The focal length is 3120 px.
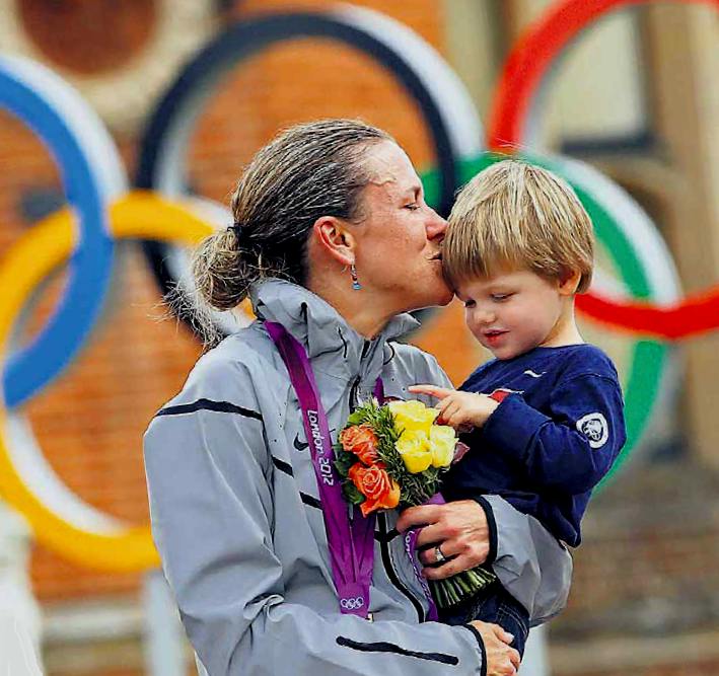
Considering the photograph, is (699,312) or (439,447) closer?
(439,447)

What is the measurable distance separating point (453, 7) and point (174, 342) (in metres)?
3.53

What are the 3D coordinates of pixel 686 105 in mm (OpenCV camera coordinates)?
(1720, -1223, 16437)

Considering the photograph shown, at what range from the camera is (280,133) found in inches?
192

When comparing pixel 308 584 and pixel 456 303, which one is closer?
pixel 308 584

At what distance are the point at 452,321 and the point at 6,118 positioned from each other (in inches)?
85.3

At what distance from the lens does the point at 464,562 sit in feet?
14.7

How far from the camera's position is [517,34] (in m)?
16.1

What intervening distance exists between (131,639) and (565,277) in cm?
919

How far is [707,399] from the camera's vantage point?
16531 millimetres

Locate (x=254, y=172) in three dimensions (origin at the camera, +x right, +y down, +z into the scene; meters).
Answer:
(-0.16, -0.25, 4.68)

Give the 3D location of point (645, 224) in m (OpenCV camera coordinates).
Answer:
(0.83, -0.33, 9.04)

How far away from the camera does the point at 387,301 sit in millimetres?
4727

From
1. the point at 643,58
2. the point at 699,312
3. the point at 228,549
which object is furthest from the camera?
the point at 643,58

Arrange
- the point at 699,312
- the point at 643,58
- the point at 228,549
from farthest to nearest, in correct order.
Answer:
the point at 643,58
the point at 699,312
the point at 228,549

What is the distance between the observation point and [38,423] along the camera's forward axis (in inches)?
539

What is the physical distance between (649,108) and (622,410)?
1224 centimetres

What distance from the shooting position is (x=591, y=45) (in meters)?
16.9

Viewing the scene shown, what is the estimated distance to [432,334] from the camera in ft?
45.3

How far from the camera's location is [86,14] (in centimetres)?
1379

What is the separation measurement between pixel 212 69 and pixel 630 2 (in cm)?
131

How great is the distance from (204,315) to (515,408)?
0.65 meters
